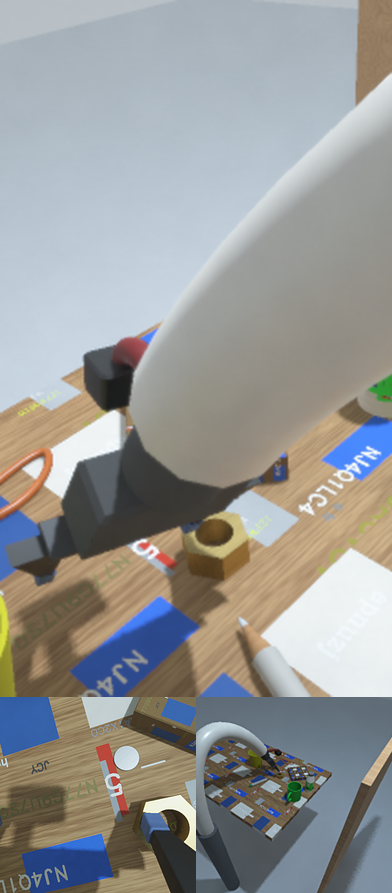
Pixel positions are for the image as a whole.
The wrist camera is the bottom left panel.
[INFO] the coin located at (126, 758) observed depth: 0.131 m
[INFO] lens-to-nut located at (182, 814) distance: 0.112 m
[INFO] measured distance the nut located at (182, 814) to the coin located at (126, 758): 0.057 m
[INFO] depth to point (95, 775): 0.134 m
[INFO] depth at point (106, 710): 0.136 m
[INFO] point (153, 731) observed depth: 0.127 m
